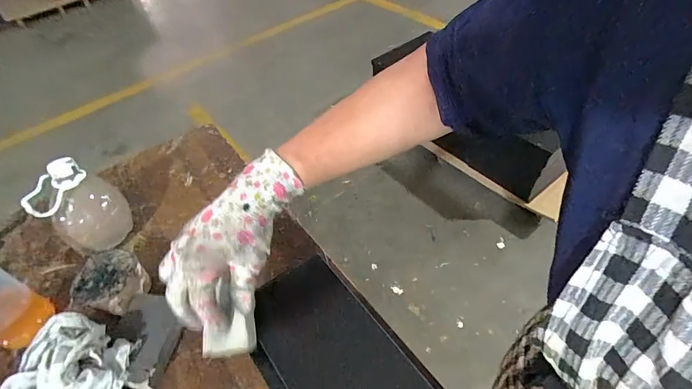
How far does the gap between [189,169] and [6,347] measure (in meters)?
0.333

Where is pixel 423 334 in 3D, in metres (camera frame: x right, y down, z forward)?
(0.250, 0.451, 1.225)

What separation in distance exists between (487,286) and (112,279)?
118.4cm

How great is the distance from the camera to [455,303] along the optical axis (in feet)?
4.216

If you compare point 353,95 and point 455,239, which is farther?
point 455,239

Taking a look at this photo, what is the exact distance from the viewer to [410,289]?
133.8 cm

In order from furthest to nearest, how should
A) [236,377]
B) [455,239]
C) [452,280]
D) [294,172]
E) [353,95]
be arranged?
[455,239] → [452,280] → [236,377] → [353,95] → [294,172]

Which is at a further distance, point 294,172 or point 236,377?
point 236,377

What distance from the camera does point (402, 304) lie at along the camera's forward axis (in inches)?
51.50

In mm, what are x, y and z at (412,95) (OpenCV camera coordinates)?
(59, -87, 332)

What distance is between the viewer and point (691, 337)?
167 millimetres

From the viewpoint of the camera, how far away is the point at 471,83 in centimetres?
33.1

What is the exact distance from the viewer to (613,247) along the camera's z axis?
7.50 inches

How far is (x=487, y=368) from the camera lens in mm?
1142

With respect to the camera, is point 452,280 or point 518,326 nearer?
point 518,326

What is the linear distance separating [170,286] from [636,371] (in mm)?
333

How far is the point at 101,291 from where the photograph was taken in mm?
449

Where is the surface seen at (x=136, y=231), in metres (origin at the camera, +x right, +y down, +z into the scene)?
(-0.320, 0.057, 0.579)

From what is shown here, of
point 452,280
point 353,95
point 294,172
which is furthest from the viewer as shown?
point 452,280

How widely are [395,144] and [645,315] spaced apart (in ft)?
0.742

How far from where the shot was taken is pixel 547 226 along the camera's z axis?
1.399 metres

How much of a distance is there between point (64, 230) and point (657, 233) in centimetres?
61.1

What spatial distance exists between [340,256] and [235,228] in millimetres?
1111
